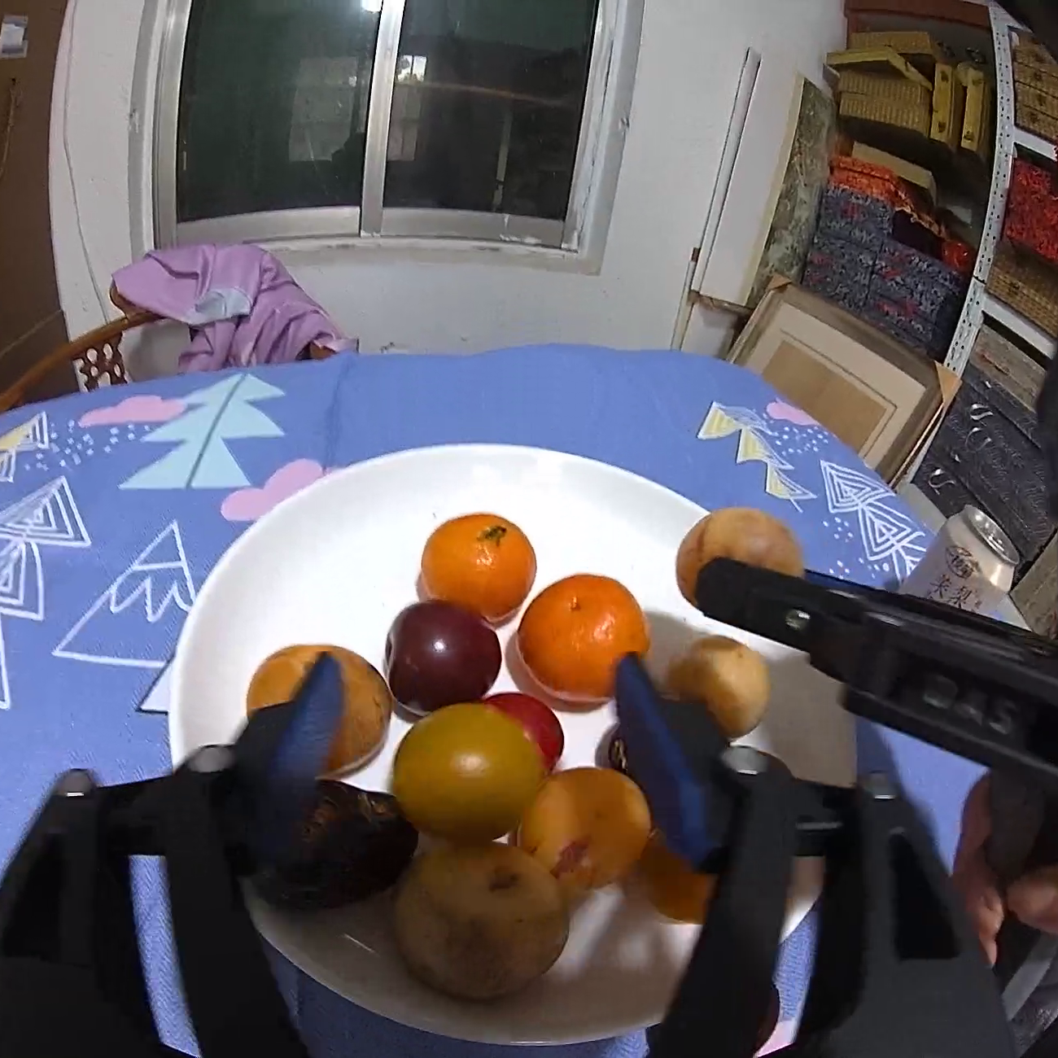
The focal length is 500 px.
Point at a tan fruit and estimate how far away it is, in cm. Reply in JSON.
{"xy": [482, 924], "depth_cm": 8.6}
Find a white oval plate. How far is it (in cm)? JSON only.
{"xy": [328, 567], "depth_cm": 20.9}
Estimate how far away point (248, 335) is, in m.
0.754
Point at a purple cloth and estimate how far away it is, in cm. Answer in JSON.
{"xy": [247, 310], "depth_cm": 73.9}
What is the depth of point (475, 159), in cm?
100.5
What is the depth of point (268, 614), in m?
0.182
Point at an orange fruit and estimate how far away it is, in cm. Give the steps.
Position in the image: (586, 618)
Edge pixels: (541, 686), (621, 585)
Apparent span = sqrt((621 - 541)**2 + (686 - 585)**2) = 129 px
Real span ~ 4.5 cm
Distance from the camera = focal length * real span / apparent span = 500 * 4.5 / 129 = 17.4 cm
